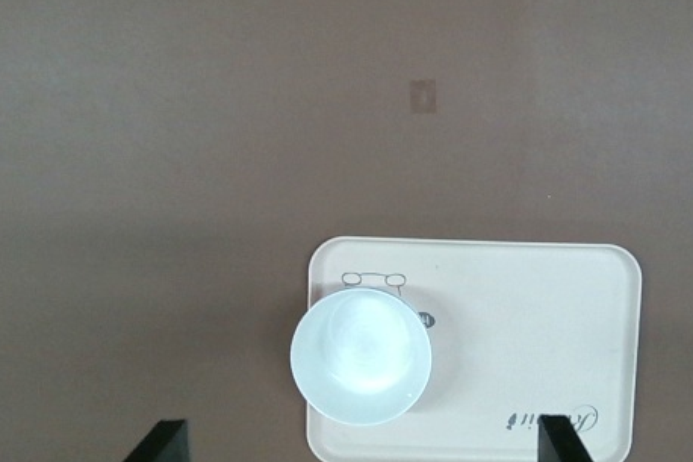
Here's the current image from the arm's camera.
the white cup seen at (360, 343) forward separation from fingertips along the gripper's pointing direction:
0.361 m
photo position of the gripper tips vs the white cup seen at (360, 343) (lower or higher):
lower
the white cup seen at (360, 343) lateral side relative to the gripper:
left
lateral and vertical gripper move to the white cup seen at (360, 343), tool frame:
left by 0.030 m, then down by 0.094 m
